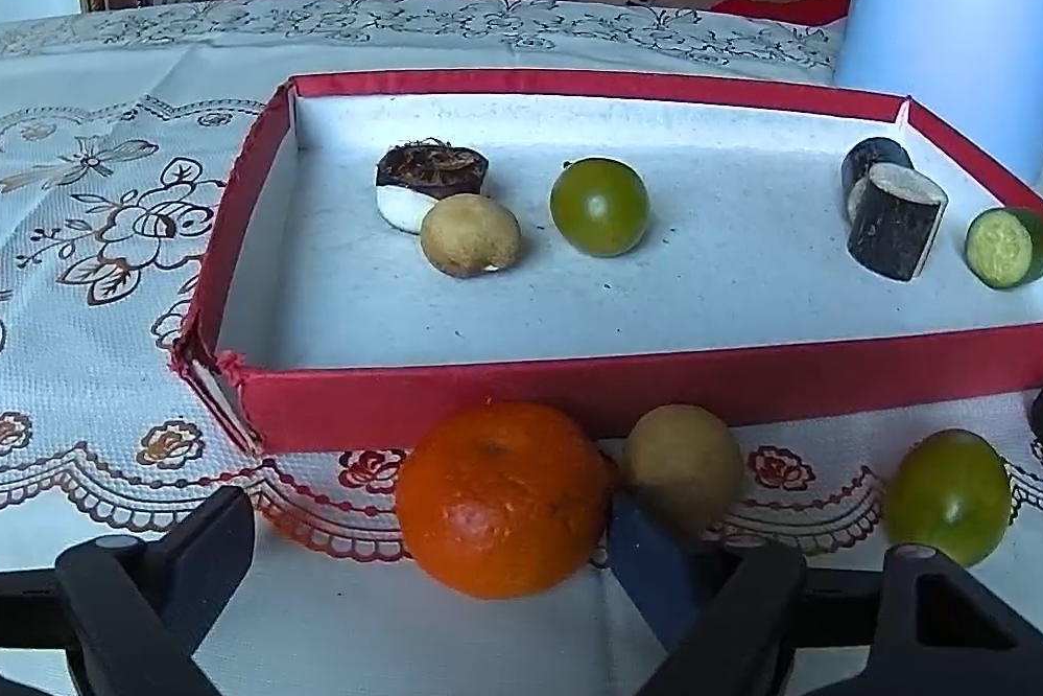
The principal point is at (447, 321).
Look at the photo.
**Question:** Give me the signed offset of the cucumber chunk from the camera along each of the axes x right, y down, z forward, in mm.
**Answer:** (229, -26, 249)

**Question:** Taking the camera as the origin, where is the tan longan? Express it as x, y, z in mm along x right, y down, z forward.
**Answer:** (12, -23, 243)

